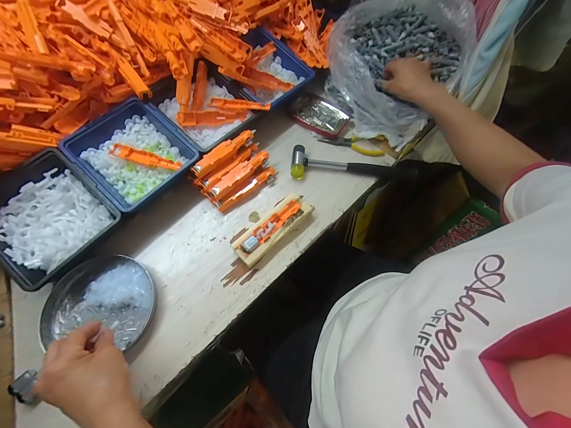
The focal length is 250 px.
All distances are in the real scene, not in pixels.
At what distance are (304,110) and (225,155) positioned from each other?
0.711 feet

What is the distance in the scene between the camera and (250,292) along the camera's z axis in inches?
14.96

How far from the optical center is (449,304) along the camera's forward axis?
0.225 metres

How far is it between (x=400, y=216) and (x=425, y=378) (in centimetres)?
64.6

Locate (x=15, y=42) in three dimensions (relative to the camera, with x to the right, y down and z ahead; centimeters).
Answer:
(-39.9, -25.3, 37.3)

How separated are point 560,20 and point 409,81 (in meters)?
0.239

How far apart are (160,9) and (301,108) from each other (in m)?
0.290

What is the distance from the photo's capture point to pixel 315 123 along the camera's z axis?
20.49 inches

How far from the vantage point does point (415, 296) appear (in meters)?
0.264

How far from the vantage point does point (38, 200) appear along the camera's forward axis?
37.8cm

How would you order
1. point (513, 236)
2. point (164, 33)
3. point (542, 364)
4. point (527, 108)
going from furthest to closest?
1. point (527, 108)
2. point (164, 33)
3. point (513, 236)
4. point (542, 364)

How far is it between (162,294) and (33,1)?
510 millimetres

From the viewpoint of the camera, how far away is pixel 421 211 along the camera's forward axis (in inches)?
27.33

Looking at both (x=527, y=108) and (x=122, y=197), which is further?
(x=527, y=108)

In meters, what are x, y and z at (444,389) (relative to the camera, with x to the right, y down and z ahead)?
(0.109, 0.121, 0.174)

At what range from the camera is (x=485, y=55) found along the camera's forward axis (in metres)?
0.389

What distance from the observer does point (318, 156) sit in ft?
1.564

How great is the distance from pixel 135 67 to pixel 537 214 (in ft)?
1.953

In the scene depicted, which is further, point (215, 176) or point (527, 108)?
point (527, 108)

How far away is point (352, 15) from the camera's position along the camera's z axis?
49.7 centimetres

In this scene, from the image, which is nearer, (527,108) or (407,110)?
(407,110)

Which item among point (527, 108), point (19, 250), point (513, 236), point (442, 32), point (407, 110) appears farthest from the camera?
point (527, 108)

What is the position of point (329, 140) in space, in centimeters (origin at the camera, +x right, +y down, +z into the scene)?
(8.7, -14.7, 50.1)
